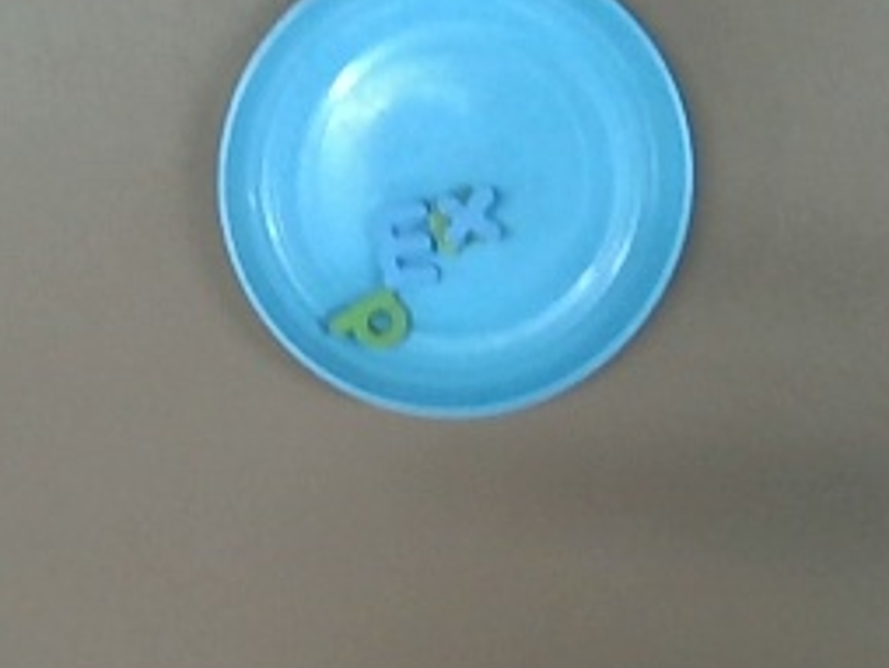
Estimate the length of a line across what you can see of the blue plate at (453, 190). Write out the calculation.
True size ~ 19.9 cm
Edges: (222, 178), (691, 178)
Size in pixels = 691 - 222 = 469 px
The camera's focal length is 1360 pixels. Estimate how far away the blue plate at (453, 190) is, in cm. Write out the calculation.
Distance = focal length * true size / size in pixels = 1360 * 19.9 / 469 = 57.7 cm
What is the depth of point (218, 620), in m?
0.652
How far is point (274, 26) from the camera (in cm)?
59.1
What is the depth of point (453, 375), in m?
0.605
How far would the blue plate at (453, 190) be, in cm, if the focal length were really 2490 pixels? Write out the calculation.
Distance = focal length * true size / size in pixels = 2490 * 19.9 / 469 = 105.7 cm
